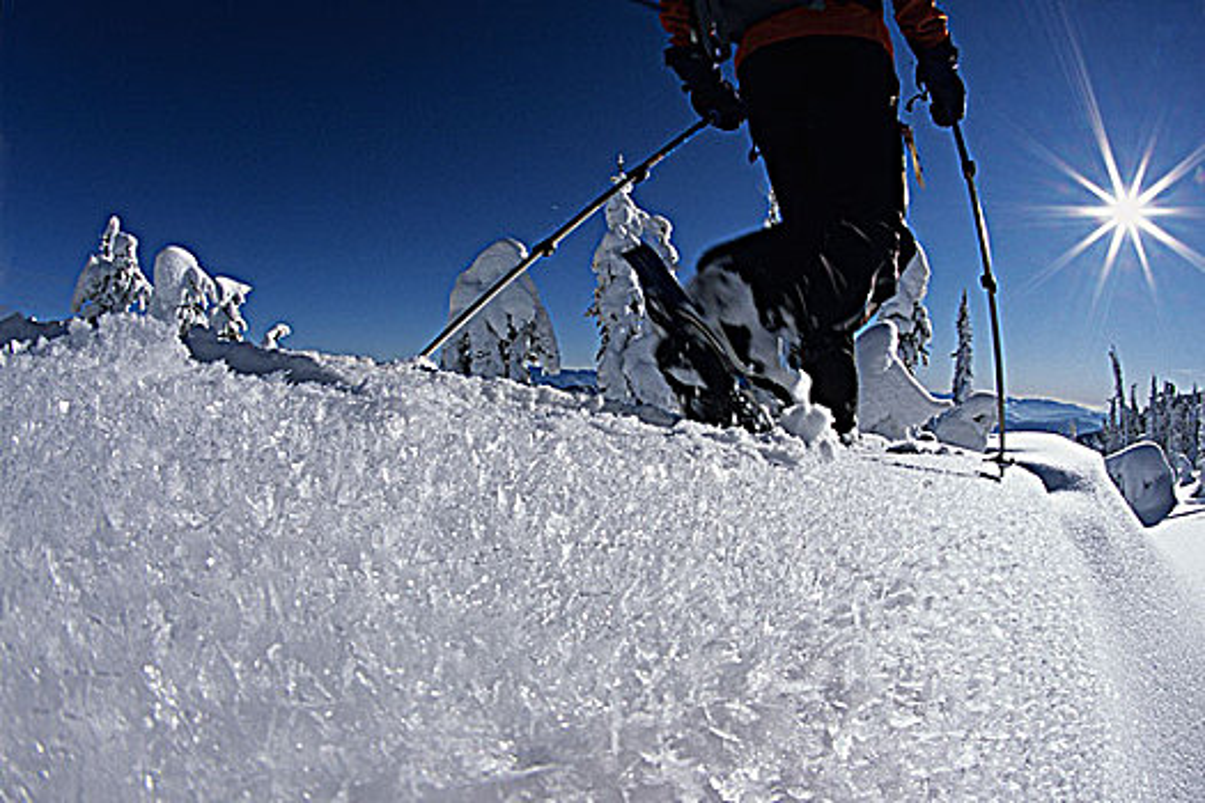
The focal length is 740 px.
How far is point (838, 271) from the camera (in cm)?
161.7
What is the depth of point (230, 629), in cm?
52.9
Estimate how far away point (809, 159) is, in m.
1.643
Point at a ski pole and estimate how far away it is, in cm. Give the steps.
Location: (983, 278)
Edges: (955, 122), (1006, 462)
Size in the image = sqrt((1006 - 955)^2 + (462 - 122)^2) = 344 px
Physical size ≈ 89.4 cm
Distance = focal length * physical size / size in the image = 740 * 89.4 / 344 = 192.3 cm
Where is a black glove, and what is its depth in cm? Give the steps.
Location: (708, 88)
Edges: (675, 47), (737, 127)
Size in the image = sqrt((737 - 675)^2 + (127 - 47)^2) = 101 px
Physical size ≈ 26.3 cm
Distance = focal length * physical size / size in the image = 740 * 26.3 / 101 = 192.7 cm
